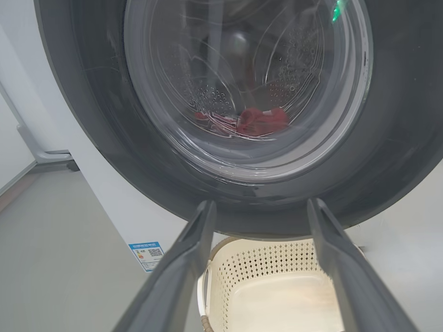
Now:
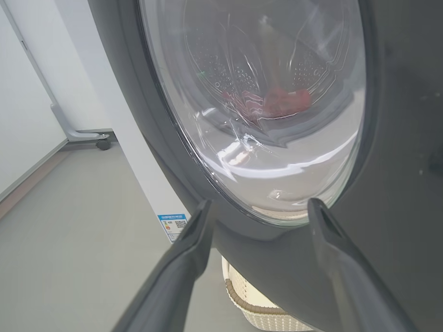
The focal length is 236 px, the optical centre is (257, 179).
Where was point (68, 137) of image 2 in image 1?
[36, 159]
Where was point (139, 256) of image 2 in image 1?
[111, 288]
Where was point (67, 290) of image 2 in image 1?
[32, 331]
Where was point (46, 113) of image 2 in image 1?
[12, 134]
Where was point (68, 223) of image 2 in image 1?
[34, 254]
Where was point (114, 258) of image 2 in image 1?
[84, 291]
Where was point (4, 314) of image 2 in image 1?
out of view
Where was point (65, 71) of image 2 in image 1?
[32, 90]
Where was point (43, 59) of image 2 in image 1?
[8, 78]
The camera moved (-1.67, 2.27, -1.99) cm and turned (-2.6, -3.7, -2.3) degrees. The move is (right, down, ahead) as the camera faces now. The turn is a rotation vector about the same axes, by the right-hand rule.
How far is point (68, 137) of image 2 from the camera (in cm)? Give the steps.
In image 1: (36, 159)
Lens distortion: too large to triangulate
Depth by eye ≈ 105.9 cm
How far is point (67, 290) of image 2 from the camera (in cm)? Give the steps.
In image 1: (32, 331)
Lens distortion: too large to triangulate
Depth by eye ≈ 54.5 cm
